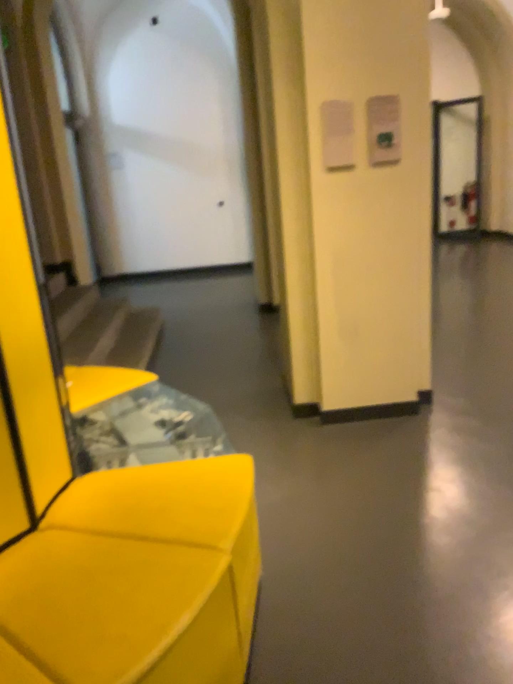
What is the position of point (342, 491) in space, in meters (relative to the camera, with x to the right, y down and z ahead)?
(0.38, 0.70, 2.56)

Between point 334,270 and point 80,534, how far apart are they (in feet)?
6.44

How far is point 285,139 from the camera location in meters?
3.05

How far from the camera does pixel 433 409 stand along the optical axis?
10.9ft

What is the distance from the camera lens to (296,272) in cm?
321

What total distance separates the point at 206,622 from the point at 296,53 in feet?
8.44

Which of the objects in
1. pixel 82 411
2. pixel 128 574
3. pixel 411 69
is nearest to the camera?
pixel 128 574

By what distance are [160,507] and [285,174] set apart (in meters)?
2.05

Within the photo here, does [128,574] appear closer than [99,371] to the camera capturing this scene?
Yes

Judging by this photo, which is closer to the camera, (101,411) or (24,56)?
(24,56)

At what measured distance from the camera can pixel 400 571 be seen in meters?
2.03

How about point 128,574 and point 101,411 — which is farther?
point 101,411

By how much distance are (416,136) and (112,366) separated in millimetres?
2439

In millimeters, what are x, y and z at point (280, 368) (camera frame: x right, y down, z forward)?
(181, 246, 4145)

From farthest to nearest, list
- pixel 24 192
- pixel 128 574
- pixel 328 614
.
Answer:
pixel 328 614 > pixel 24 192 > pixel 128 574

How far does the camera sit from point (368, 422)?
3.22 metres

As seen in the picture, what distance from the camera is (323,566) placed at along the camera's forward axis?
2.10m

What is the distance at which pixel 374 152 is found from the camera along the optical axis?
2873 mm

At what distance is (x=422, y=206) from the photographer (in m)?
2.98

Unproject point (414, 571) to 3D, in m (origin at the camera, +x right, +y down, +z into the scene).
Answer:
(0.56, 0.83, 2.03)

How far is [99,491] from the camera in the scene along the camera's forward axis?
5.77 feet

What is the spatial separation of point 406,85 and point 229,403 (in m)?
2.04

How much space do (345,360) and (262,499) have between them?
0.99m
